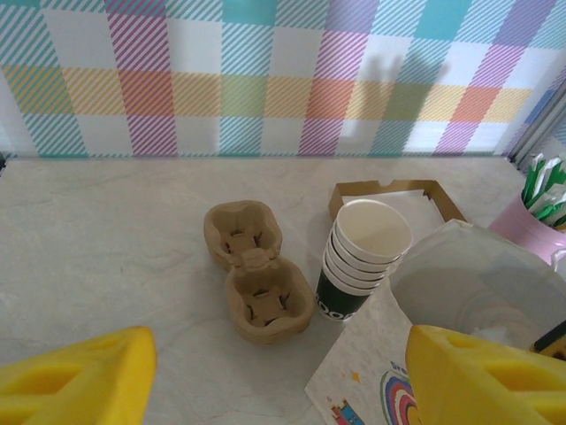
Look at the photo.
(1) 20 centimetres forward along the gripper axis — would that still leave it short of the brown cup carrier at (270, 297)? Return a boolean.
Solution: True
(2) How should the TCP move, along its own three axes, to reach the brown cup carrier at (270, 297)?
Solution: 11 millimetres to the left / 244 millimetres down / 316 millimetres forward.
